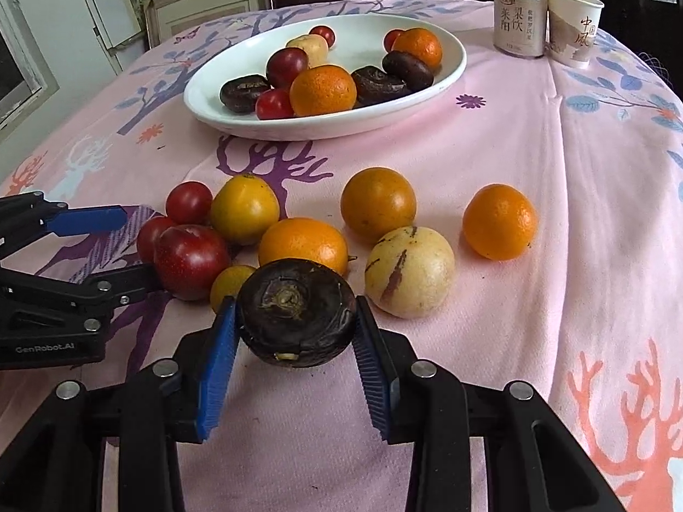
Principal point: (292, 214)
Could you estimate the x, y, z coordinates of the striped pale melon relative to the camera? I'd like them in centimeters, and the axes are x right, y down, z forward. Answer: 4.4, 1.8, 12.4
